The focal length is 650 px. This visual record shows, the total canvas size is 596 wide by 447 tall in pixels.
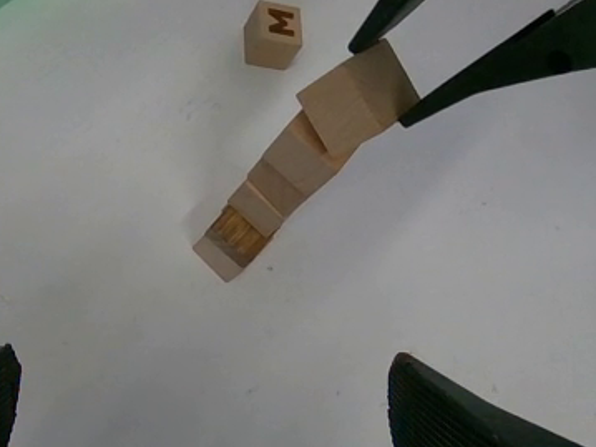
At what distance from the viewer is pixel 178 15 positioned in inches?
17.31

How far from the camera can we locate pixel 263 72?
0.454 m

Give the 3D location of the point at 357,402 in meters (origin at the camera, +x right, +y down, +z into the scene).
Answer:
(0.037, 0.112, 0.402)

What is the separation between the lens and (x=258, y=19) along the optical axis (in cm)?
43.3

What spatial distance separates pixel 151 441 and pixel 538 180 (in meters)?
0.358

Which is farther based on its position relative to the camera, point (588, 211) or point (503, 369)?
point (588, 211)

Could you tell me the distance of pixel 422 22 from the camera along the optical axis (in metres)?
0.532

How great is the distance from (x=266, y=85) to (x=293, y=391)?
0.205 metres

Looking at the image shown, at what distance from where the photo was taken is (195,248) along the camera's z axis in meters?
0.386

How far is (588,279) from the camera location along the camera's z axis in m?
0.519

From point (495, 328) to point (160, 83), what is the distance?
0.282 meters

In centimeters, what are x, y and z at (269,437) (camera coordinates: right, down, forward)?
(-1.6, 12.5, 37.1)

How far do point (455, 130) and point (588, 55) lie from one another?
332mm

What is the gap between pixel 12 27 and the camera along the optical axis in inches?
15.25

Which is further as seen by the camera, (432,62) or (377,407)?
(432,62)

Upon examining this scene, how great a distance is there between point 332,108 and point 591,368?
13.47 inches

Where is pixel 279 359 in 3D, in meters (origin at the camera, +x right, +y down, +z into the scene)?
(-0.011, 0.083, 0.390)

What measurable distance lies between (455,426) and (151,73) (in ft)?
1.176

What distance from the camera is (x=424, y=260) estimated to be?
45.9 cm

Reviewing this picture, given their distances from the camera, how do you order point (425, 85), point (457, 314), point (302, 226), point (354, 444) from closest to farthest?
point (354, 444)
point (302, 226)
point (457, 314)
point (425, 85)

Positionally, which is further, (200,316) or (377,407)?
(377,407)

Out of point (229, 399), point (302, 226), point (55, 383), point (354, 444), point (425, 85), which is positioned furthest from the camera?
point (425, 85)

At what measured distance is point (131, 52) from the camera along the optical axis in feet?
1.365
